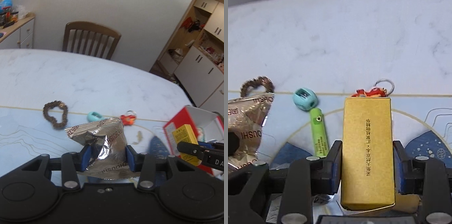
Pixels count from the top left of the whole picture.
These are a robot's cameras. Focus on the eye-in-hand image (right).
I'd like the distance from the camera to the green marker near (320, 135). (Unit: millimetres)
304 mm
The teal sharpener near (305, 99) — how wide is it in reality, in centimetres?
3.3 cm
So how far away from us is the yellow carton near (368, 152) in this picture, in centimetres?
12.6 cm
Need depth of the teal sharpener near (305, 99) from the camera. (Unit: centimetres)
34.0 cm
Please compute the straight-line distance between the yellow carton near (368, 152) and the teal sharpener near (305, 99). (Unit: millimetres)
231 mm
